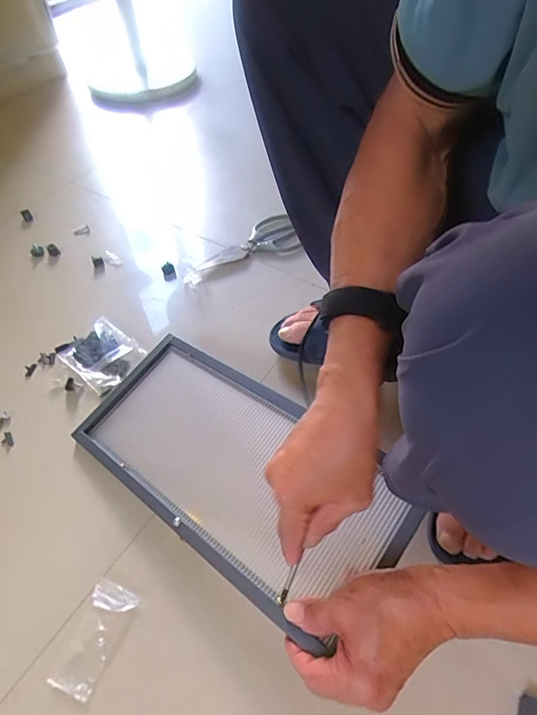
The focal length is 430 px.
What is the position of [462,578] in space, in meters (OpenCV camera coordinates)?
(0.135, 0.153, 0.300)

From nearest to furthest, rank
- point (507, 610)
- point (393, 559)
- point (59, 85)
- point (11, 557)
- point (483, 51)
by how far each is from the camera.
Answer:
point (483, 51) < point (507, 610) < point (393, 559) < point (11, 557) < point (59, 85)

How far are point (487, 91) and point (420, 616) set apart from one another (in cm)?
34.3

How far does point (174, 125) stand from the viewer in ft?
3.800

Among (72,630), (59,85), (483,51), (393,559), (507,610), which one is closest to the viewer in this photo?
(483,51)

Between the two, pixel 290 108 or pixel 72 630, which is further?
pixel 290 108

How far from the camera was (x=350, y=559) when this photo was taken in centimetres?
36.8

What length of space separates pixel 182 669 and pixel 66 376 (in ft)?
1.176

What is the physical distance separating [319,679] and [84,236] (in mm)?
726

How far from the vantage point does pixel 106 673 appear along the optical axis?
0.376 metres

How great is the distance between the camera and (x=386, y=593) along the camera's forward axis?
0.998 ft

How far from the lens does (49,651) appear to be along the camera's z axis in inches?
15.22

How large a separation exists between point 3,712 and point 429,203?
1.767 ft

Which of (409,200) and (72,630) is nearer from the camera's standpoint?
(409,200)

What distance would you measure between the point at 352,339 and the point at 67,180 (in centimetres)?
81.1

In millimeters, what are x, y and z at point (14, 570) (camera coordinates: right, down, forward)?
(-254, 213, 433)

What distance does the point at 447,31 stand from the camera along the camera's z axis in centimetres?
25.0

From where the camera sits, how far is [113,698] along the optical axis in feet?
1.201

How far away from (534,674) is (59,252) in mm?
825

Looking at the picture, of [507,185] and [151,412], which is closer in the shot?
[507,185]

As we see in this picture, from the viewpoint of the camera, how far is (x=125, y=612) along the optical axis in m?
0.402

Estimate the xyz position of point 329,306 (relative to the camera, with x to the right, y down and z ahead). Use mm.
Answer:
(46, -40, 332)

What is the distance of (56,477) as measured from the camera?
49.1 cm
